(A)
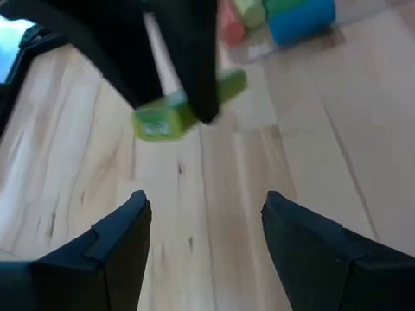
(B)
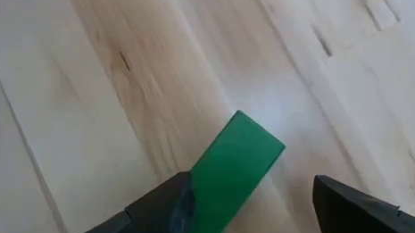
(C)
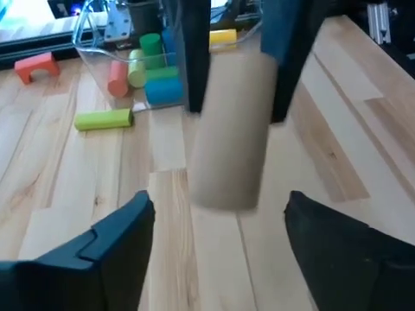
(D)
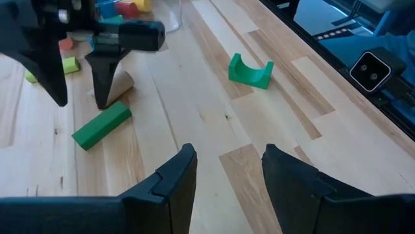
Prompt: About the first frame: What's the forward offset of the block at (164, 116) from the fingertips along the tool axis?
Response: 0.7 inches

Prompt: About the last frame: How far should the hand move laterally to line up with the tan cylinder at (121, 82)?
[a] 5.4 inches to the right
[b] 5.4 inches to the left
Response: b

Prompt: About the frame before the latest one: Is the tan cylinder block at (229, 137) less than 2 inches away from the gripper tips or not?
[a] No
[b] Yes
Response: b

